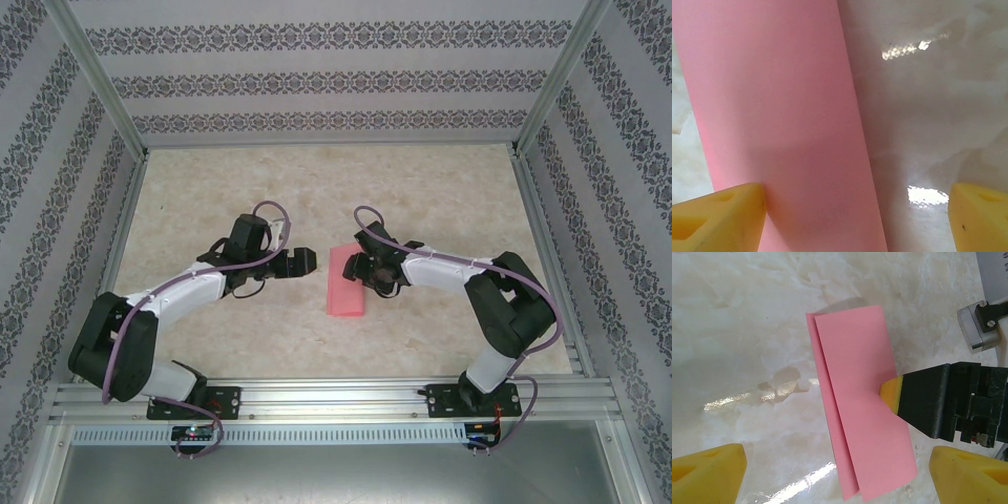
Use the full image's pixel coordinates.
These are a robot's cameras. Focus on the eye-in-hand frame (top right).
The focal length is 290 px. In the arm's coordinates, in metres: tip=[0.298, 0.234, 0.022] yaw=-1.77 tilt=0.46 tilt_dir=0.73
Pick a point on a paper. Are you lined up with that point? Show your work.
Paper: at (760, 69)
Going straight down, the gripper lands at: (863, 188)
Offset right in the image ≈ -0.036 m
Offset up in the image ≈ 0.040 m
Image right, in the arm's axes = (cos(yaw), sin(yaw)) = (cos(-1.77), sin(-1.77)) = (-0.198, -0.980)
Image up, in the arm's axes = (-sin(yaw), cos(yaw)) = (0.980, -0.198)
Move = offset right × image right + offset up × image up = -0.036 × (-0.198, -0.980) + 0.040 × (0.980, -0.198) = (0.046, 0.027) m
Goal = tip + move = (0.298, 0.234) + (0.046, 0.027) = (0.344, 0.261) m
Length of the move = √(0.046² + 0.027²) = 0.053 m
Lined up (within 0.02 m)? 0.053 ≥ 0.02, so no
